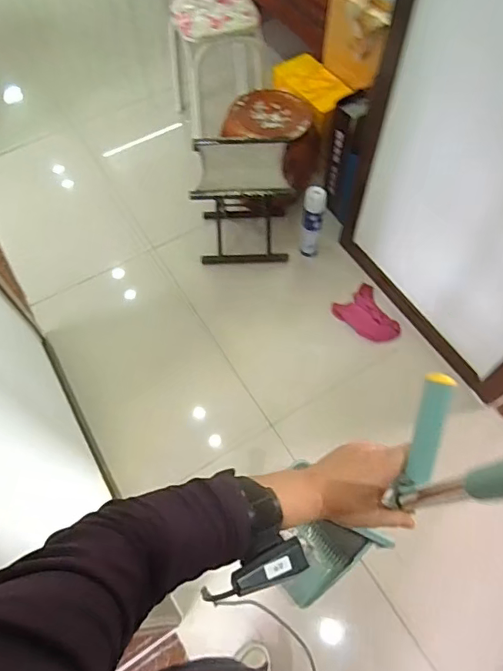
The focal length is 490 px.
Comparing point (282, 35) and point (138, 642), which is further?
point (282, 35)

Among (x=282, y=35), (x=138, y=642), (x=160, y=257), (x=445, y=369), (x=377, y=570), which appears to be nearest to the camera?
(x=138, y=642)

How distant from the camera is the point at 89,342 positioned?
182.4cm

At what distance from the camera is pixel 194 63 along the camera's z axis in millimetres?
1714

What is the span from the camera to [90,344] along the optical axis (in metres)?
1.82

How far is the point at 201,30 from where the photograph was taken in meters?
1.65

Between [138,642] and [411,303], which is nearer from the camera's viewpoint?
[138,642]

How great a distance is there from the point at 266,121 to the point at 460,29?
744mm

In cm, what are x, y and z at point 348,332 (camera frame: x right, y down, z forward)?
(32.5, -0.9, 165.2)

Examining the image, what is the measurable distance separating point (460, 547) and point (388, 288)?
2.629 ft

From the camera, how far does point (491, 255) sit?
1.25 meters

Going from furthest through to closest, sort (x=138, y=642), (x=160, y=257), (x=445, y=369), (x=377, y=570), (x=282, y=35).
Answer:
(x=282, y=35)
(x=160, y=257)
(x=445, y=369)
(x=377, y=570)
(x=138, y=642)

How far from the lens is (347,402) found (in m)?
1.67

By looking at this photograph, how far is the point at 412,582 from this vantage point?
127.9 centimetres

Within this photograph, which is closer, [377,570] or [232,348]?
[377,570]

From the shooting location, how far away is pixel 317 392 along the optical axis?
67.20 inches

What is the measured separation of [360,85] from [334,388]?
106.0 centimetres

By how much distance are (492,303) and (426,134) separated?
1.560 ft

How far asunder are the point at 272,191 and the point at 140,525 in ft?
4.14

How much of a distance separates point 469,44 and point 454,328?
0.76 metres

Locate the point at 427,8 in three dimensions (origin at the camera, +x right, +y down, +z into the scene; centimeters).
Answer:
(37.3, -69.5, 104.3)

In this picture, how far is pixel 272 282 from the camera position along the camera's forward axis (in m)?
1.84

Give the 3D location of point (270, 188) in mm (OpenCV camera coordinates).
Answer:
(57, -442, 1480)
